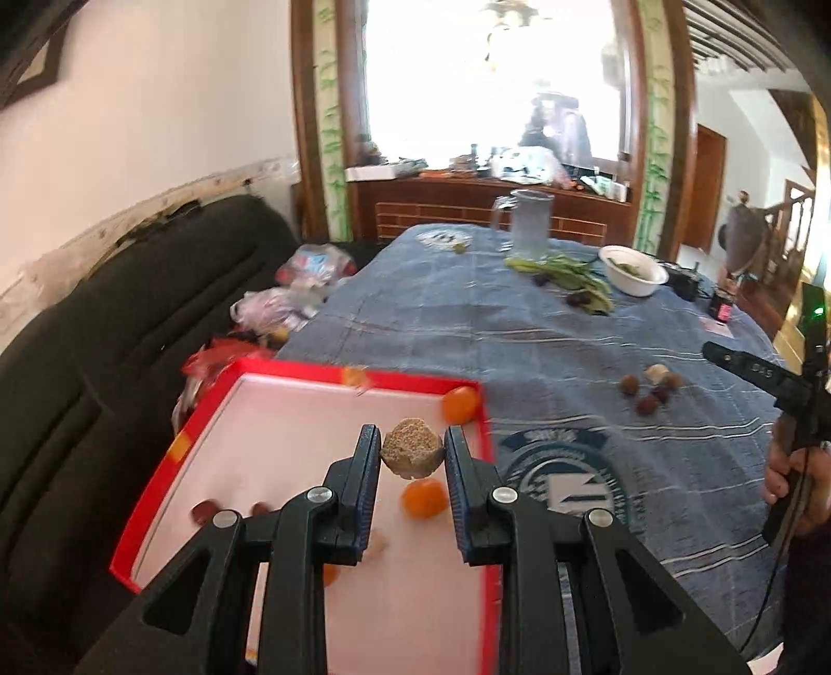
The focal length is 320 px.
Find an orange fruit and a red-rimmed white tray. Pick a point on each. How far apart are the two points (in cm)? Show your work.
Orange fruit: pixel (460, 404), depth ≈ 27.4 cm
Red-rimmed white tray: pixel (264, 436), depth ≈ 26.2 cm
Offset across the image ≈ 17.9 cm
Depth offset = 27.4 - 26.2 = 1.2 cm
Straight-line distance = sqrt(offset across the image^2 + depth offset^2) = sqrt(17.9^2 + 1.2^2) = 17.9 cm
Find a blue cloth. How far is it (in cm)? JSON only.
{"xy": [422, 310], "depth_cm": 45.4}
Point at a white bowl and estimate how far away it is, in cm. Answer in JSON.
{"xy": [636, 286], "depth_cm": 46.9}
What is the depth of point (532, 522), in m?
0.065
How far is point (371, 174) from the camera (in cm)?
115.6
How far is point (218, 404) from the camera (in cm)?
27.8
